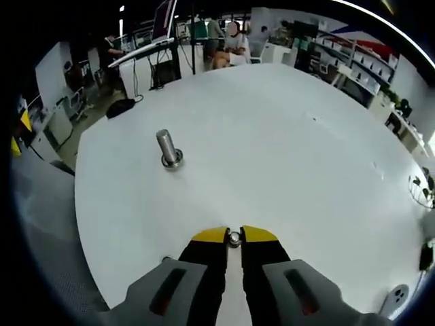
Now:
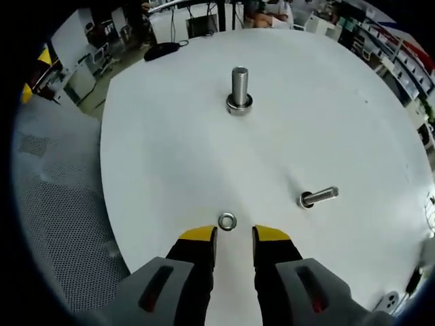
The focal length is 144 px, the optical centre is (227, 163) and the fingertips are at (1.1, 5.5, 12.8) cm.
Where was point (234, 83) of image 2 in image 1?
[161, 144]
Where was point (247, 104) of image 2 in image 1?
[179, 159]
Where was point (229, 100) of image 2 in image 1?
[163, 158]
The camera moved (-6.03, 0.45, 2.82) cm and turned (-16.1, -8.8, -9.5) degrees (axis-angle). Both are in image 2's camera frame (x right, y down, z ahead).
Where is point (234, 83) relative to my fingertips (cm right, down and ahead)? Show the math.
Match in image 1: (161, 144)
Lens distortion: too large to triangulate
Depth by eye ≈ 14.7 cm
Right of the camera ≈ 0.7 cm
Down from the camera ≈ -9.2 cm
Offset = (right, down, depth) - fingertips = (0.7, -9.2, 14.7) - (1.1, 5.5, 12.8) = (-0.4, -14.7, 1.9) cm
Between the fingers? no
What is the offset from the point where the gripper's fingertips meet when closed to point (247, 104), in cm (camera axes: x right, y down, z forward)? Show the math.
Match in image 1: (179, 159)
Lens distortion: too large to triangulate
Depth by eye ≈ 17.6 cm
Right of the camera ≈ 2.6 cm
Down from the camera ≈ -7.7 cm
Offset = (right, down, depth) - fingertips = (2.6, -7.7, 17.6) - (1.1, 5.5, 12.8) = (1.5, -13.2, 4.8) cm
Between the fingers? no
